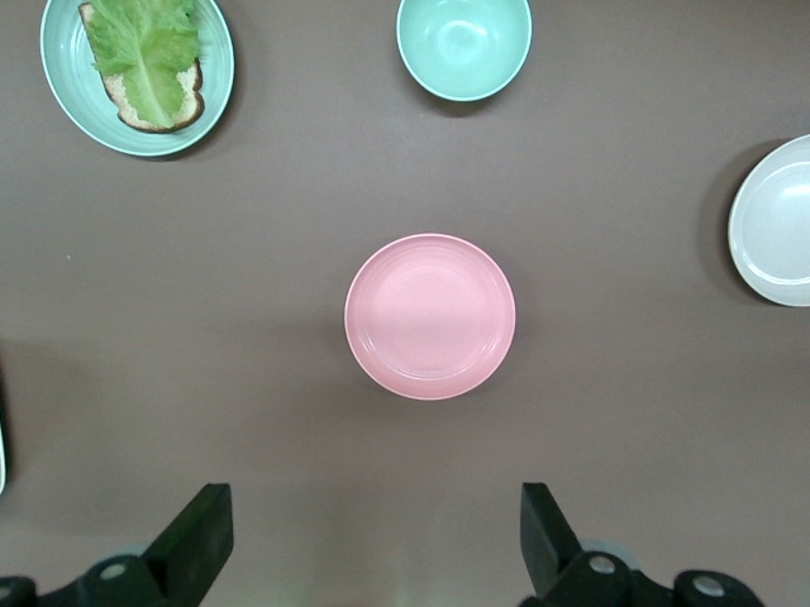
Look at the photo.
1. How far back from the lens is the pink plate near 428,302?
Around 23.0 inches.
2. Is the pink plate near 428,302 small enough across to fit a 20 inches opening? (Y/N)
Y.
